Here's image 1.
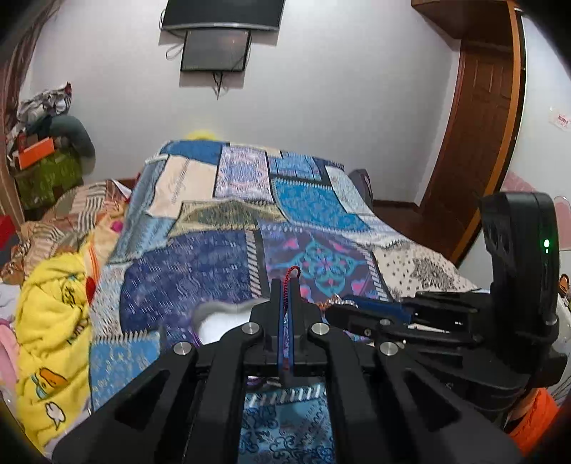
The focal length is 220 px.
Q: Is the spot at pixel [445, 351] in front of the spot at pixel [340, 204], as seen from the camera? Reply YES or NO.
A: YES
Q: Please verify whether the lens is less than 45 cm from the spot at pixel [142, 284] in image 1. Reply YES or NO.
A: YES
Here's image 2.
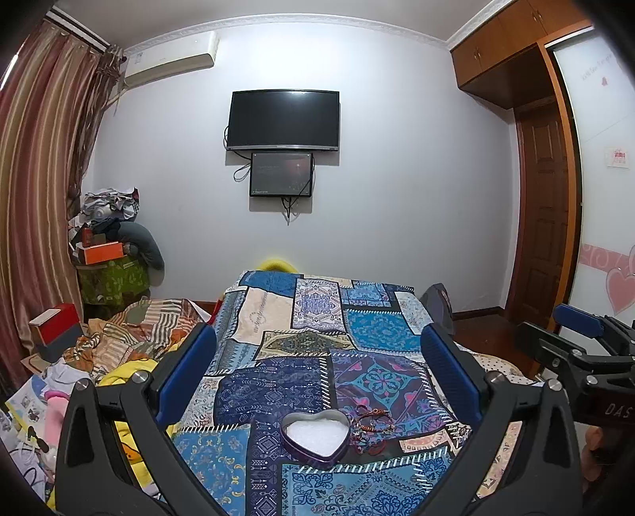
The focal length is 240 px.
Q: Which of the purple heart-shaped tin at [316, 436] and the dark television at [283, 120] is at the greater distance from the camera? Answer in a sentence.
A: In this photo, of the purple heart-shaped tin at [316, 436] and the dark television at [283, 120], the more distant one is the dark television.
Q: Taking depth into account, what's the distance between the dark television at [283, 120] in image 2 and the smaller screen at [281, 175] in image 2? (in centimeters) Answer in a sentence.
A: The actual distance between the dark television at [283, 120] in image 2 and the smaller screen at [281, 175] in image 2 is close to 38.0 cm.
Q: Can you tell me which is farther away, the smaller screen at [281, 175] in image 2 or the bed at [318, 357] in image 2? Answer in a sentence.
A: Of the pair the smaller screen at [281, 175] in image 2 and the bed at [318, 357] in image 2, the one farther out is the smaller screen.
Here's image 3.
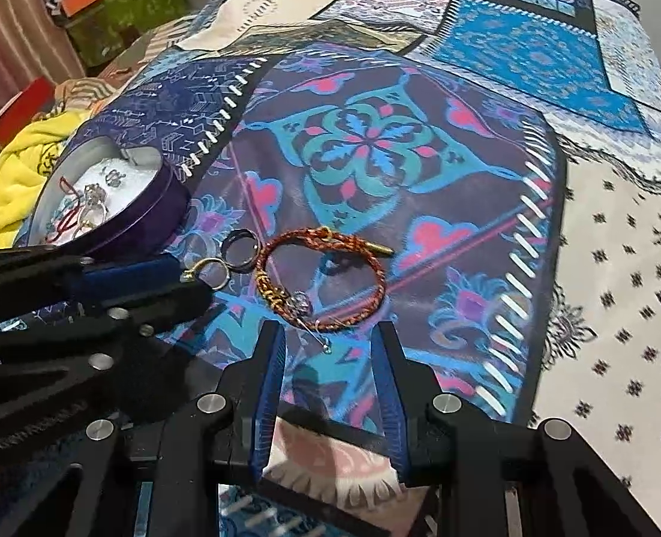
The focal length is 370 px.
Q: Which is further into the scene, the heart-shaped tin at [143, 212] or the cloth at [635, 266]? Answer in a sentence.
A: Given the heart-shaped tin at [143, 212] and the cloth at [635, 266], the farther one from the lens is the heart-shaped tin.
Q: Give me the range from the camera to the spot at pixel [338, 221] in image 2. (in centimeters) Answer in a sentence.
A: Relative to the camera, the spot at pixel [338, 221] in image 2 sits at a depth of 163.5 cm.
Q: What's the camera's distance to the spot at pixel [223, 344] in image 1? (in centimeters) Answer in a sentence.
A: The spot at pixel [223, 344] in image 1 has a depth from the camera of 6.9 cm.
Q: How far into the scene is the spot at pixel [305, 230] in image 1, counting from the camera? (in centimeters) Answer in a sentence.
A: The spot at pixel [305, 230] in image 1 sits 41.9 cm from the camera.
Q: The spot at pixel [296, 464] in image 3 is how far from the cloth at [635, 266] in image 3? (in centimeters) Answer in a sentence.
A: A straight line from the cloth at [635, 266] in image 3 to the spot at pixel [296, 464] in image 3 would be 16.9 cm long.
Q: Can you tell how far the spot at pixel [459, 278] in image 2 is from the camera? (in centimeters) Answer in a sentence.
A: The camera sees the spot at pixel [459, 278] in image 2 at a depth of 180.7 cm.
